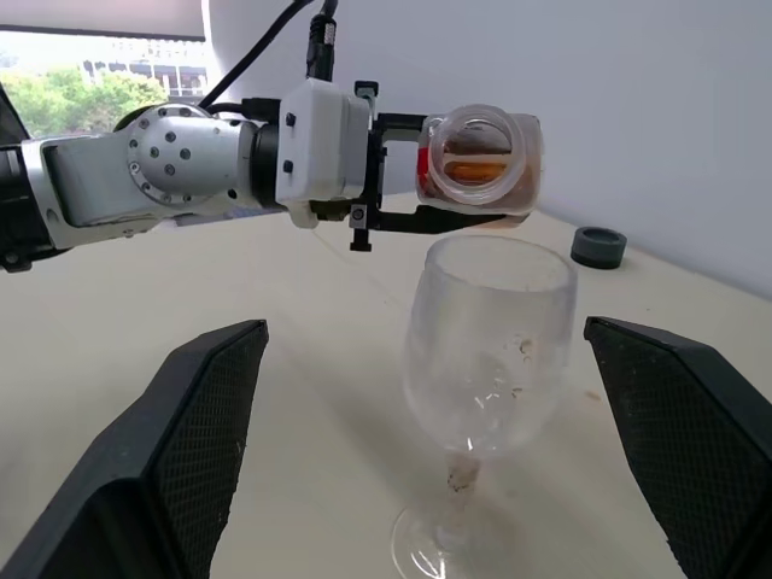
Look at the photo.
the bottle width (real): 5.2 centimeters
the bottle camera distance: 20.2 centimeters
